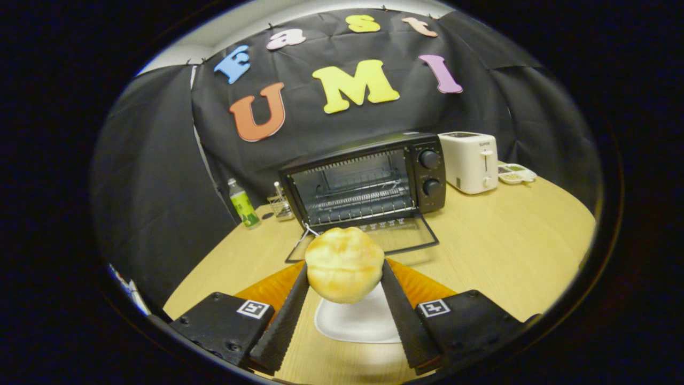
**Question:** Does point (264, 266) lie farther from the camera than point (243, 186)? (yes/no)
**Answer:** No.

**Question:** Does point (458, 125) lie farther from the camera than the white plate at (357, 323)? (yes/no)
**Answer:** Yes.

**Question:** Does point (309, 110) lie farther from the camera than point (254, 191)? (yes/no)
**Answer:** No.

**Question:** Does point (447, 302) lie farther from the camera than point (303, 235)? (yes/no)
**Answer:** No.

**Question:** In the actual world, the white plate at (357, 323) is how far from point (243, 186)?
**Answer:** About 864 mm.

